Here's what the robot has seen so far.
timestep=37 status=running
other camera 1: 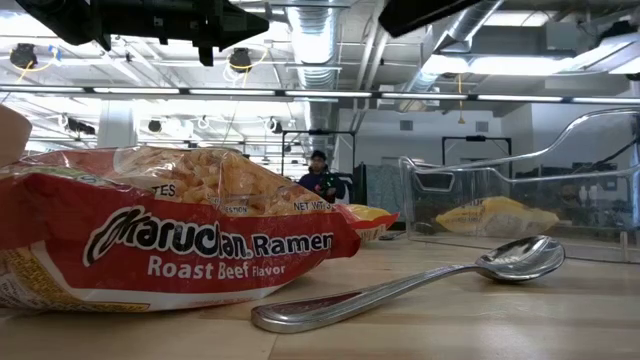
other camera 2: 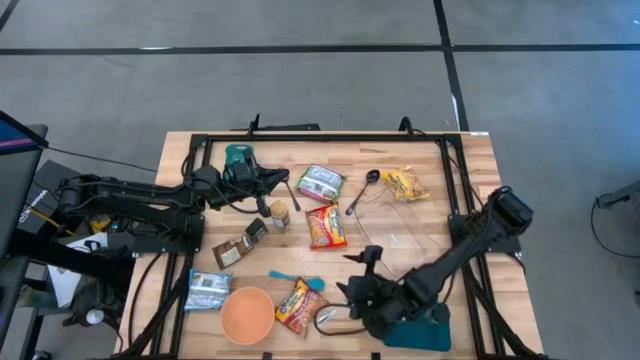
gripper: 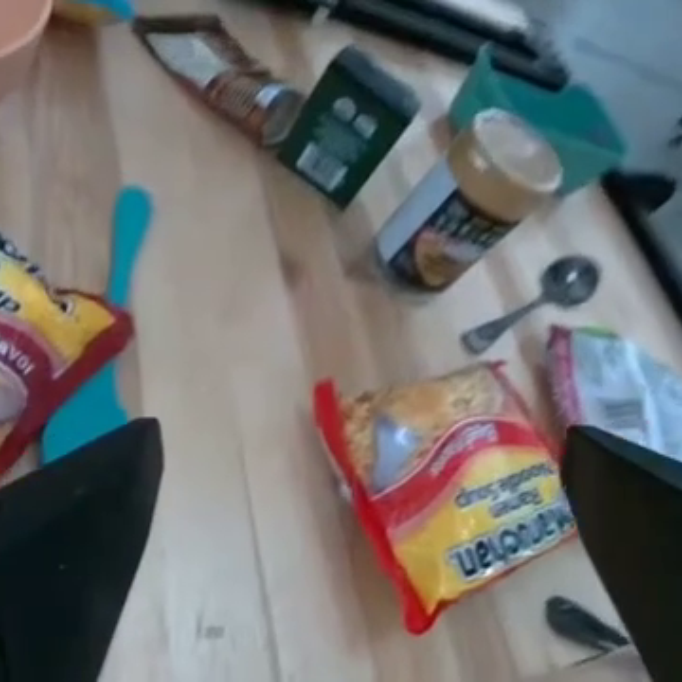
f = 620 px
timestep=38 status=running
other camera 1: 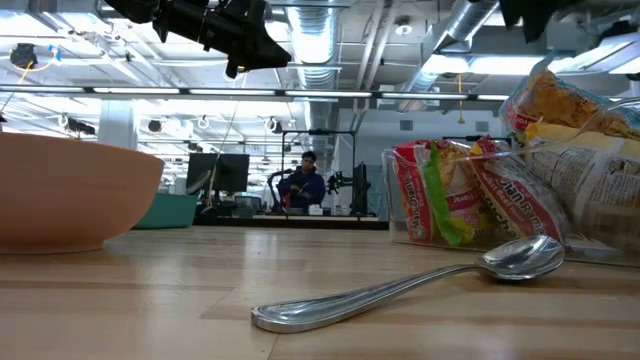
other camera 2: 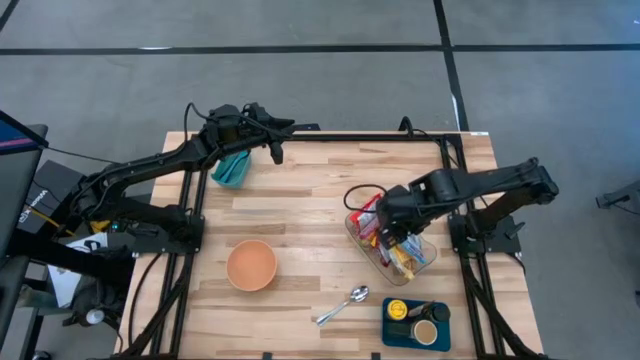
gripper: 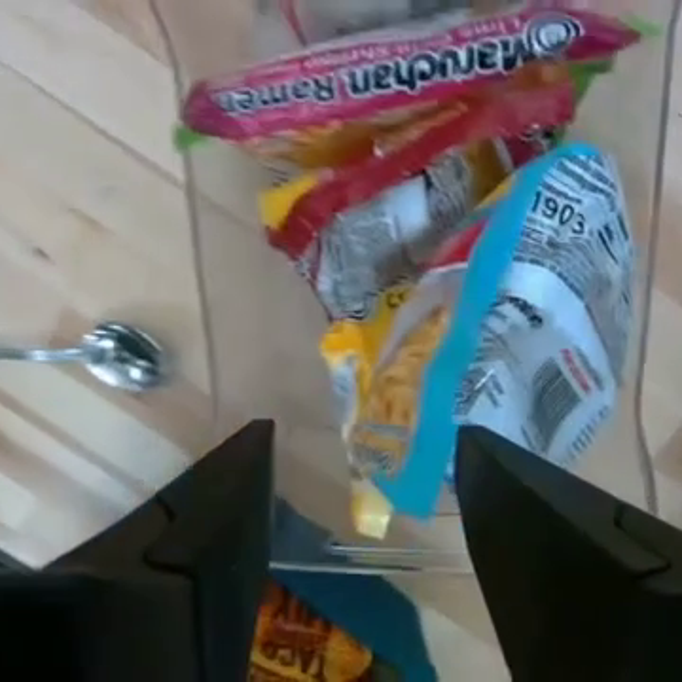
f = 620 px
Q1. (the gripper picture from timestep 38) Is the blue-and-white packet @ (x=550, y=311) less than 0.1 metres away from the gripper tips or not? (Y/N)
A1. Y

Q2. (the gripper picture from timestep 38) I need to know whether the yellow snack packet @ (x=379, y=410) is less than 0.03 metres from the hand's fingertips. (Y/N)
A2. N

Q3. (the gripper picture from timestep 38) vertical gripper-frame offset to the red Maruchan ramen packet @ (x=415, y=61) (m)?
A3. In the wrist camera image, the vertical offset of the red Maruchan ramen packet @ (x=415, y=61) from the gripper's pointing line is 0.070 metres up.

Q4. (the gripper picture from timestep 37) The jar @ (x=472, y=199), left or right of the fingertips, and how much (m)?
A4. Measured sideways from the fingers, the position of the jar @ (x=472, y=199) is 0.075 metres to the right.

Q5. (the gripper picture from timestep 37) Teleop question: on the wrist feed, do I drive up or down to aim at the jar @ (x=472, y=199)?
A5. To be aimed dead at the jar @ (x=472, y=199), I should move in my camera view up.

